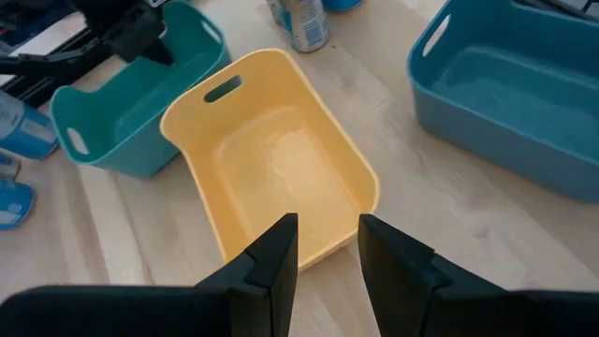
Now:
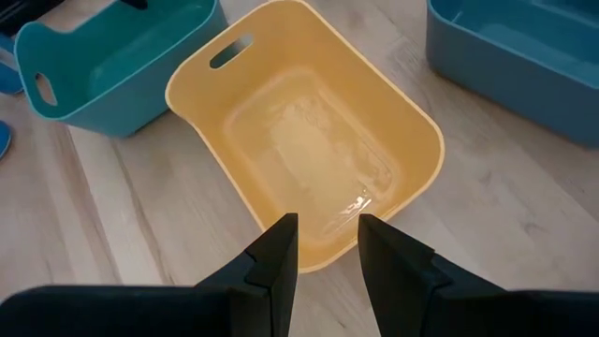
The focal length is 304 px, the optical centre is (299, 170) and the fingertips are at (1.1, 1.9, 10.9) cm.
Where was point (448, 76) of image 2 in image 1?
[439, 134]
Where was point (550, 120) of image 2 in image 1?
[542, 178]
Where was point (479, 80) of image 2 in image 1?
[467, 139]
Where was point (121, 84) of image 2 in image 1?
[140, 130]
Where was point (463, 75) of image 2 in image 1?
[452, 134]
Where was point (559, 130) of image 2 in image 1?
[552, 187]
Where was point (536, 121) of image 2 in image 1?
[529, 178]
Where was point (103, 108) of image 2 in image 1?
[127, 152]
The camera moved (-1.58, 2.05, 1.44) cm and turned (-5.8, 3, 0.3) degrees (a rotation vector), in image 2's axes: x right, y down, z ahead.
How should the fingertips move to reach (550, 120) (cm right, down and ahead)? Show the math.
In image 1: (542, 178)
Lens distortion: small
With the camera's turn undone = (542, 178) rotated by (5.8, -3, -0.3) degrees = (517, 146)
Disparity in x = 517 - 550 = -33 px
Pixels from centre = 517 - 299 = 218 px
Depth = (focal length · move right - pixels from centre · move ahead) / disparity = (304 · (-1.58) - 218 · 1.44) / (-33) = (-480.32 - 313.92) / (-33) = -794.24 / (-33) = 24.1 cm
Right of the camera ≈ 20.2 cm
Down from the camera ≈ -4.0 cm
Offset = (right, down, depth) - fingertips = (20.2, -4.0, 24.1) - (1.1, 1.9, 10.9) = (19.1, -5.9, 13.2) cm
Between the fingers? no
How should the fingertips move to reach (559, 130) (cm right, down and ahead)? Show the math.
In image 1: (552, 187)
Lens distortion: small
With the camera's turn undone = (552, 187) rotated by (5.8, -3, -0.3) degrees = (526, 155)
Disparity in x = 526 - 559 = -33 px
Pixels from centre = 526 - 299 = 227 px
Depth = (focal length · move right - pixels from centre · move ahead) / disparity = (304 · (-1.58) - 227 · 1.44) / (-33) = (-480.32 - 326.88) / (-33) = -807.2 / (-33) = 24.5 cm
Right of the camera ≈ 21.2 cm
Down from the camera ≈ -3.3 cm
Offset = (right, down, depth) - fingertips = (21.2, -3.3, 24.5) - (1.1, 1.9, 10.9) = (20.1, -5.2, 13.6) cm
Between the fingers? no
